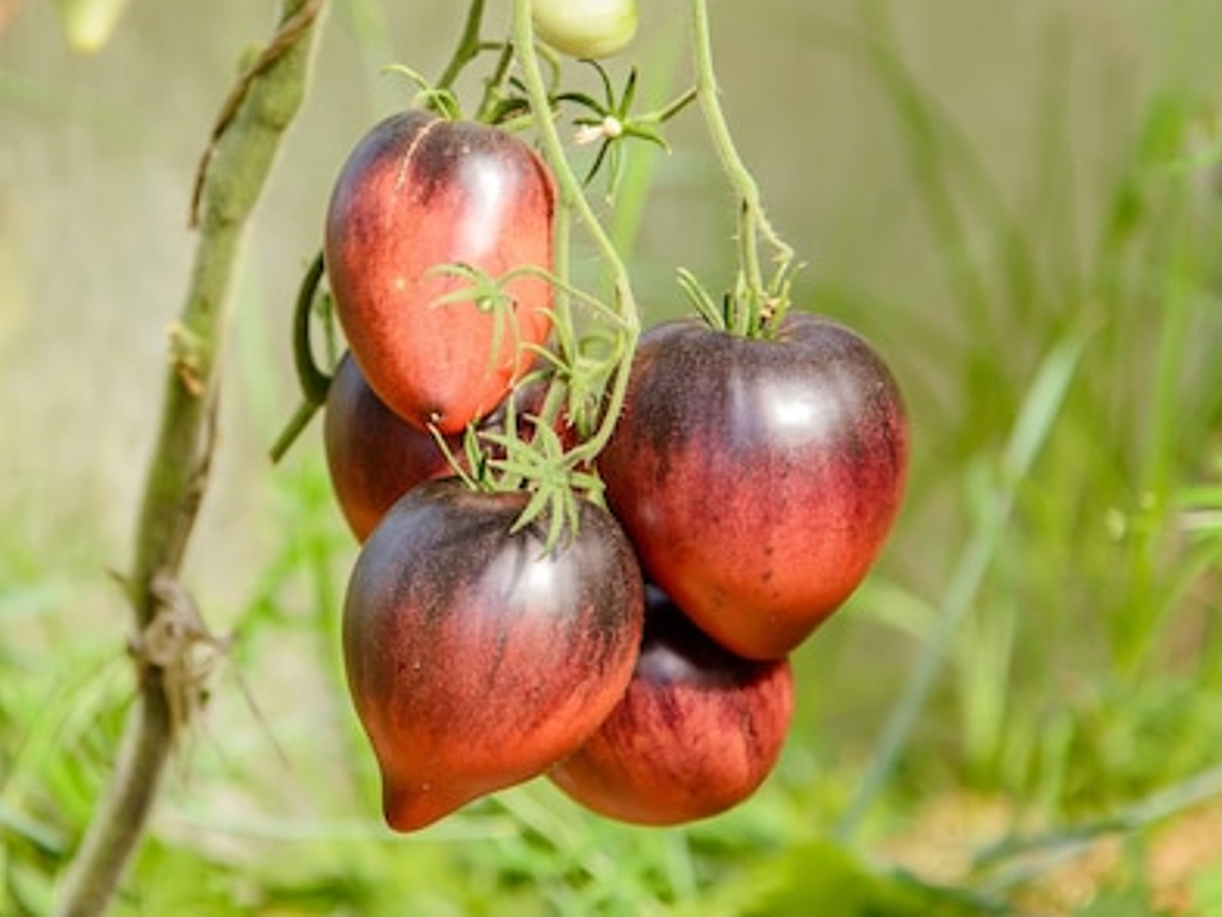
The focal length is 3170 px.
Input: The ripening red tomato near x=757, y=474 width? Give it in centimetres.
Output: Approx. 6.6 cm.
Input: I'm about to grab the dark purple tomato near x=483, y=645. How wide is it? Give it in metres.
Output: Approx. 0.061 m.
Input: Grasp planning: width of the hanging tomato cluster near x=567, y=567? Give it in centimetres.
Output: Approx. 12.8 cm.
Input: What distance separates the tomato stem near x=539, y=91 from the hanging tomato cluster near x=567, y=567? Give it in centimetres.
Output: Approx. 10.0 cm.
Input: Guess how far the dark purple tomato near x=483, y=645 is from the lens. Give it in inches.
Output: Approx. 26.1 in.
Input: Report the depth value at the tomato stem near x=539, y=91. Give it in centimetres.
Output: Approx. 66.2 cm.
